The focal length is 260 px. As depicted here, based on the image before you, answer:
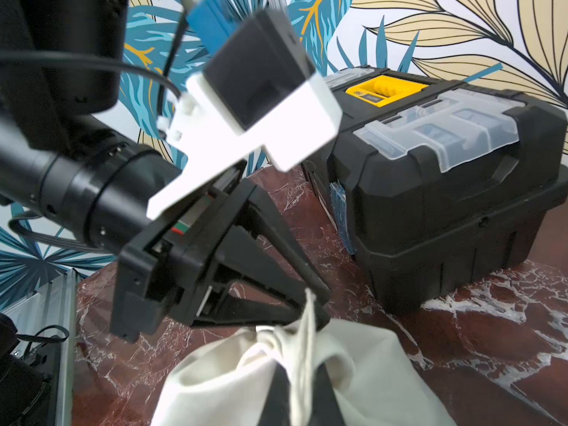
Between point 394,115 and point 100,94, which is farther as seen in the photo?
point 394,115

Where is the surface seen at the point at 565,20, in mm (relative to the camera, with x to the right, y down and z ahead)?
(380, -241, 322)

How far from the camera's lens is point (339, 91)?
413 millimetres

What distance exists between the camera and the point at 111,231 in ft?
0.439

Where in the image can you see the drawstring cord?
(301,353)

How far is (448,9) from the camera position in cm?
41.5

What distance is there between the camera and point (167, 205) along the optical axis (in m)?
0.118

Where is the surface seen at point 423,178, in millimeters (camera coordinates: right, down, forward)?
(112, -26, 202)

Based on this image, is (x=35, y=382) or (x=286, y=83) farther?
(x=35, y=382)

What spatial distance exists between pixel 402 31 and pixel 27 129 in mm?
589

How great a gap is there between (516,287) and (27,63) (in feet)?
1.380

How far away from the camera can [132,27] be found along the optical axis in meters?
0.551

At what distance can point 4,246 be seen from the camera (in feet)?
1.838

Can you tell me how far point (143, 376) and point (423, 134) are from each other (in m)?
0.427

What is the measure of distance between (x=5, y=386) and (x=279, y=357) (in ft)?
1.454

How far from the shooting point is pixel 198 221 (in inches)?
4.95

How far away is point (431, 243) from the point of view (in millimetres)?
224

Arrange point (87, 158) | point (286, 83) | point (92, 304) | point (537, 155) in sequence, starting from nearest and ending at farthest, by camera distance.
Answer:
point (286, 83)
point (87, 158)
point (537, 155)
point (92, 304)
